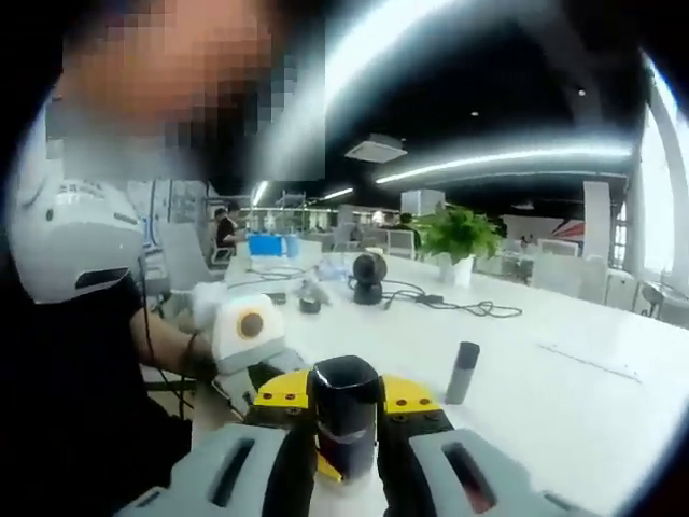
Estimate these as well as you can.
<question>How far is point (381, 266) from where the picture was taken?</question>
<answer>60.3cm.</answer>
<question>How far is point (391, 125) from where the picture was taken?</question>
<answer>299.5cm.</answer>
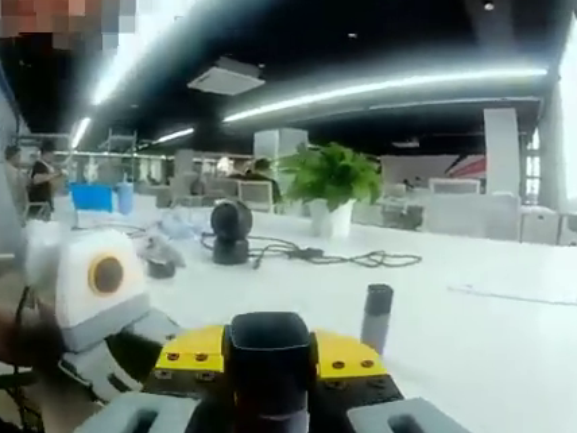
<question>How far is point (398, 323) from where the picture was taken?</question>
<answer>34.7cm.</answer>
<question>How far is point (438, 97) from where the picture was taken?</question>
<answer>368.7cm.</answer>
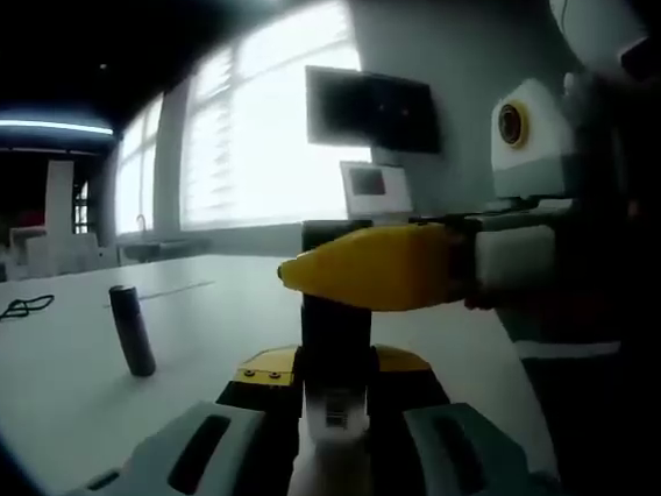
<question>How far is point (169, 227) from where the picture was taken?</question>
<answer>205.1cm.</answer>
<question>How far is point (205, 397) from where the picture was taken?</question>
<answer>14.1cm.</answer>
